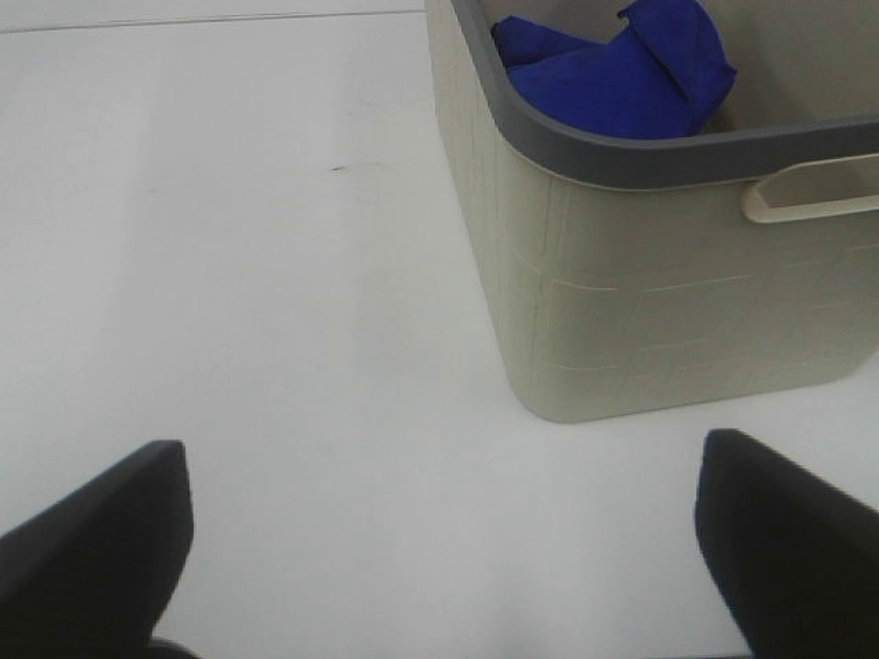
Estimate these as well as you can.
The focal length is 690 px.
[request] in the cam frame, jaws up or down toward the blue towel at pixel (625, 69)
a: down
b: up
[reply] b
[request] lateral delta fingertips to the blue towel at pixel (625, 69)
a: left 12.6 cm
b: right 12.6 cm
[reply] b
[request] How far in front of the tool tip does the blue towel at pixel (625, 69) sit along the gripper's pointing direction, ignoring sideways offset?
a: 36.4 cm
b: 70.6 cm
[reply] a
